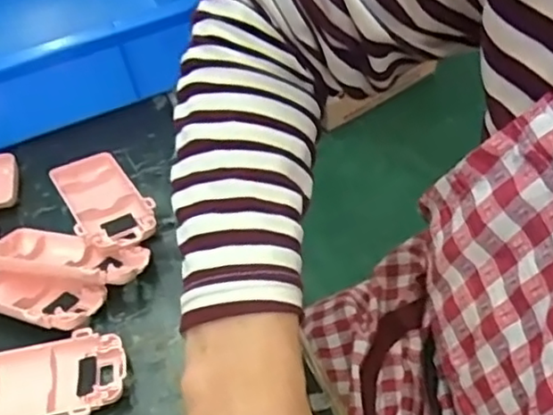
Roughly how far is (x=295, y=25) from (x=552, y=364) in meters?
0.189

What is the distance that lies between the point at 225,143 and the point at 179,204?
36 mm

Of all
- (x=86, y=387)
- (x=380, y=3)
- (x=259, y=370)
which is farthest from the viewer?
(x=86, y=387)

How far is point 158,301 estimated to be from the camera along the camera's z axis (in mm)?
405

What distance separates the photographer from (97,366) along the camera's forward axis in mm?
373

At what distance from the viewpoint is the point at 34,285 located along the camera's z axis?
1.327 feet

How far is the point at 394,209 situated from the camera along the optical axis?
1535 mm

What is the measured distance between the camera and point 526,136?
223 mm

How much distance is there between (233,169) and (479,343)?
129mm

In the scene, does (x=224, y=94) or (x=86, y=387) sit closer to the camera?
(x=224, y=94)

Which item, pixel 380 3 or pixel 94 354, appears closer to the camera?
pixel 380 3

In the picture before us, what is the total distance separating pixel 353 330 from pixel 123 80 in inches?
10.11

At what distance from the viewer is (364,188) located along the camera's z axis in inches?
57.96

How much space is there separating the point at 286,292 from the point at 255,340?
2.5 centimetres

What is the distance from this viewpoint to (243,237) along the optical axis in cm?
27.5

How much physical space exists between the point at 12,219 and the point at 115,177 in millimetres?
79

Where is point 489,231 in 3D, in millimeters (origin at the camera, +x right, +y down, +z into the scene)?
(81, 9, 238)

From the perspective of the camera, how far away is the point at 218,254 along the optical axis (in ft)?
0.894

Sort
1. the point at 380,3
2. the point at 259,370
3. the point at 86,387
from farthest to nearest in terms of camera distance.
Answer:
the point at 86,387 > the point at 380,3 > the point at 259,370

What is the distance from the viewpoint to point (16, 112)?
47.8 cm

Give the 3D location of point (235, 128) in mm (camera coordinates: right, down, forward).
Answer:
(-19, -36, 295)

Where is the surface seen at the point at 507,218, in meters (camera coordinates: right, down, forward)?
(0.086, 0.004, 0.232)

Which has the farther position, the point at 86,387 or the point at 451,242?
the point at 86,387
